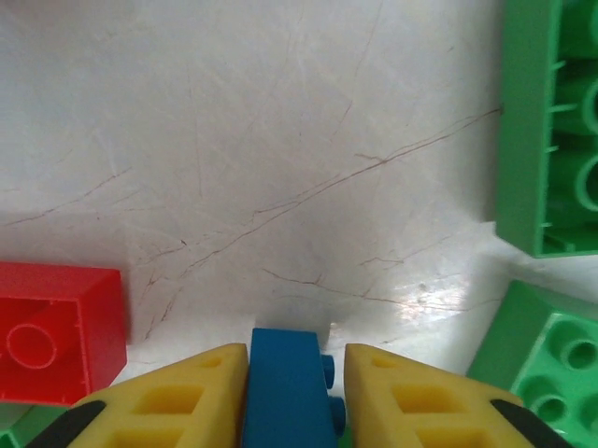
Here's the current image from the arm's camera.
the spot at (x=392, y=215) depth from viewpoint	10.2 centimeters.
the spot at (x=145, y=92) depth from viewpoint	9.7 centimeters.
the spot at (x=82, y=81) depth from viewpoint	9.7 centimeters.
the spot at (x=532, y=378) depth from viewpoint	9.2 centimeters.
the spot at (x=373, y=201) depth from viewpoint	10.1 centimeters.
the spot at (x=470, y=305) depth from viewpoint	10.7 centimeters.
